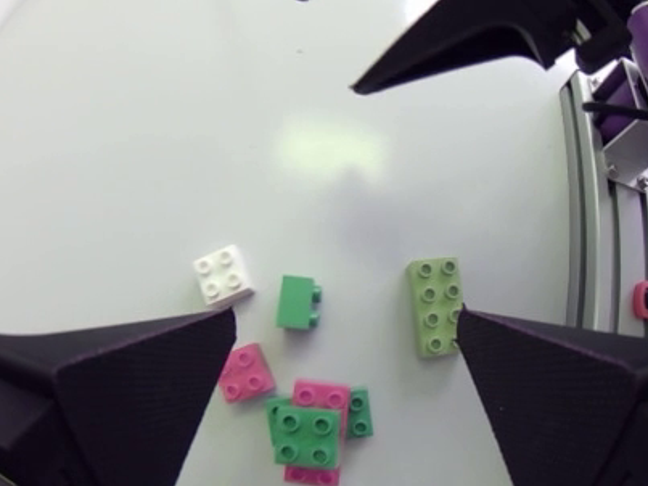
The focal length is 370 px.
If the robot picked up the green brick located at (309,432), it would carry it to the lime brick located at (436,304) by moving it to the right in the frame.
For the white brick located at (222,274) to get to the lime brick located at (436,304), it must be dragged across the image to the right.
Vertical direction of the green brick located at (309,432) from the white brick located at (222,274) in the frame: down
